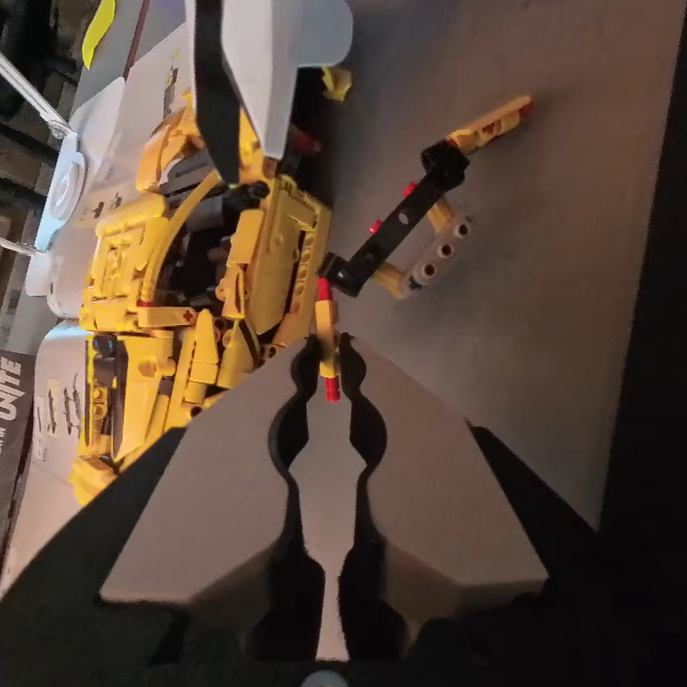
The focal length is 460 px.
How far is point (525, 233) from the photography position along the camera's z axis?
0.16 meters

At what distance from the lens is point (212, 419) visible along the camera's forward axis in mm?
96

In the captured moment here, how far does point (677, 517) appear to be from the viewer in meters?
0.10

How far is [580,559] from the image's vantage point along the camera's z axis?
67 millimetres

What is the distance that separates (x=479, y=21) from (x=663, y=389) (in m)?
0.17

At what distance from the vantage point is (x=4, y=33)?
1.97 metres

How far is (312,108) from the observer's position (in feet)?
0.84

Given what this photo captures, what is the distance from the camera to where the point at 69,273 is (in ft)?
1.24

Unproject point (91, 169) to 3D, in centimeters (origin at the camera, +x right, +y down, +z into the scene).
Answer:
(-25.3, -17.0, 47.1)

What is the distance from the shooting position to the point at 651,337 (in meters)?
0.11

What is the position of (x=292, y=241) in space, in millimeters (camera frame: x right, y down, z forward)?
(-23, -45, 212)

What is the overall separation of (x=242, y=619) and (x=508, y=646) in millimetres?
38

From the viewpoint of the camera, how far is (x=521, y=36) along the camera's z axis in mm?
182

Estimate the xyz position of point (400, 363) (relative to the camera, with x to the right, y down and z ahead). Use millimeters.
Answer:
(22, 9, 178)
